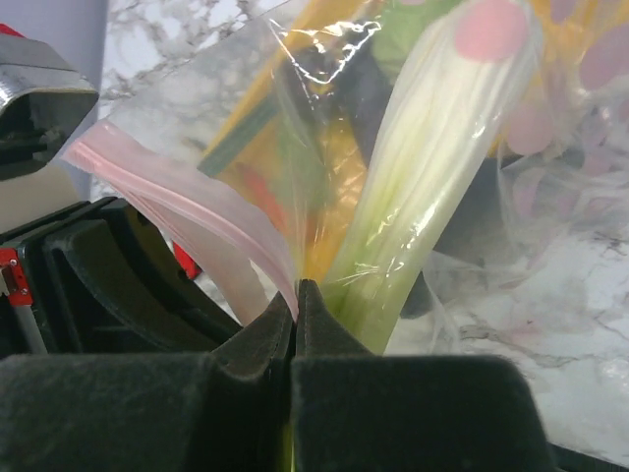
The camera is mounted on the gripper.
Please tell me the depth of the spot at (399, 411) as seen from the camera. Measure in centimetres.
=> 3.0cm.
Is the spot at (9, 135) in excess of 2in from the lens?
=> Yes.
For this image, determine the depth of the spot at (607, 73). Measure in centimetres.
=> 32.8cm.
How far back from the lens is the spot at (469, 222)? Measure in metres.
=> 0.367m.
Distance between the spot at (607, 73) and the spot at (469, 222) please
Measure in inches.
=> 6.7in.
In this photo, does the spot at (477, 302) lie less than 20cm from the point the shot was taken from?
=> No.
